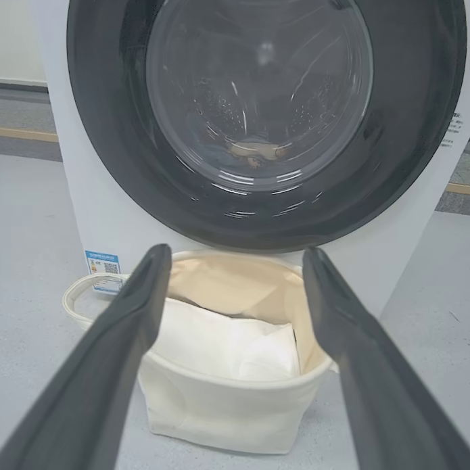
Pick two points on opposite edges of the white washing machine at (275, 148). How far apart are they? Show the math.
Real size ≈ 59.4 cm
Edges: (61, 148), (463, 148)
Size in the image = 463 - 61 = 402 px
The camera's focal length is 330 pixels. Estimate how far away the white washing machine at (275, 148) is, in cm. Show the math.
Depth = focal length · real size / size in the image = 330 · 59.4 / 402 = 48.8 cm
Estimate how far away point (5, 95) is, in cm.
140.8
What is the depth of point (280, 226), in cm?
51.8
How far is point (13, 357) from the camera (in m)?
0.589
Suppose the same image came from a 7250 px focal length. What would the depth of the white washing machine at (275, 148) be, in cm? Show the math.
Depth = focal length · real size / size in the image = 7250 · 59.4 / 402 = 1071.3 cm
